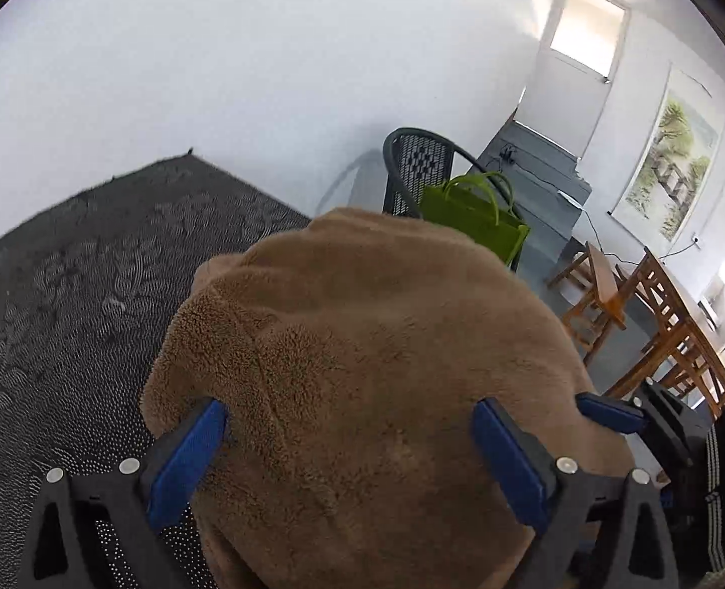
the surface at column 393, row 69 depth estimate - 33.0 inches
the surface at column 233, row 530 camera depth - 3.2 inches
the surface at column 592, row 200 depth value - 84.2 inches
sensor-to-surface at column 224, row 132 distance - 22.4 inches
